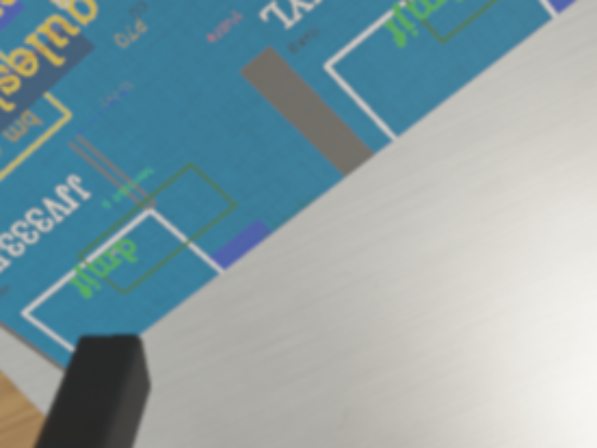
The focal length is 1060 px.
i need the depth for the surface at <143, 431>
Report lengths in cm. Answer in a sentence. The distance between the lens and the surface at <143, 431> is 53.9cm.
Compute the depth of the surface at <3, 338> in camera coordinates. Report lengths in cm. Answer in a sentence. Relative to the camera, the surface at <3, 338> sits at a depth of 50.9cm.
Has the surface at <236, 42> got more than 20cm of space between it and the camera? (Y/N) Y
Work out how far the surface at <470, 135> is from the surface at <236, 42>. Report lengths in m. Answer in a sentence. The 3D distance between the surface at <470, 135> and the surface at <236, 42> comes to 0.104m.
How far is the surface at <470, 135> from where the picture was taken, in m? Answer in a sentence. From the lens, the surface at <470, 135> is about 0.447m away.
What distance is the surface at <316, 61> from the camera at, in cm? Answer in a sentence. The surface at <316, 61> lies at roughly 43.0cm from the camera.
